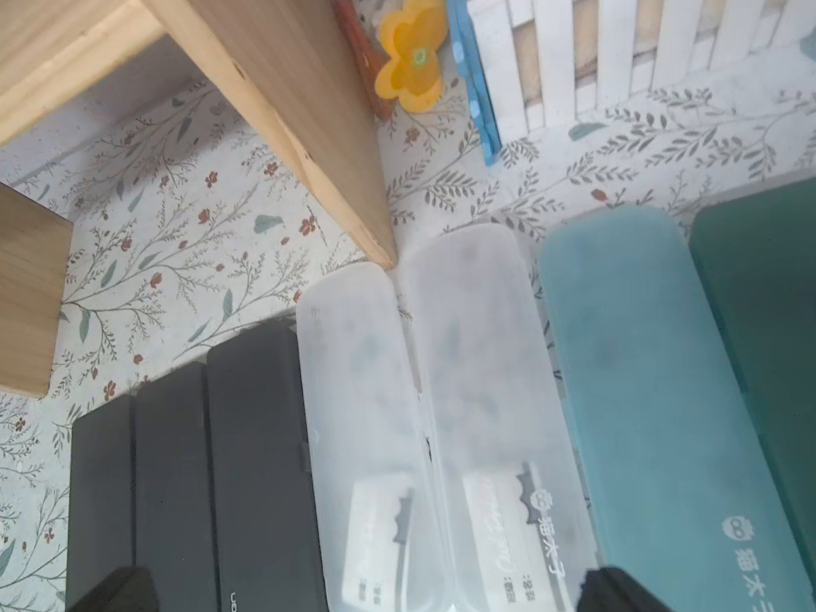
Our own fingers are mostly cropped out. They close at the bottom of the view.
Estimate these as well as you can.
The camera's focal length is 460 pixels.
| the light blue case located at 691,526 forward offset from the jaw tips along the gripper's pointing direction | 9.5 cm |
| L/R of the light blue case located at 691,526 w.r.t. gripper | Right |
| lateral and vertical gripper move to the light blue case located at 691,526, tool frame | 15.1 cm to the right, 8.4 cm down |
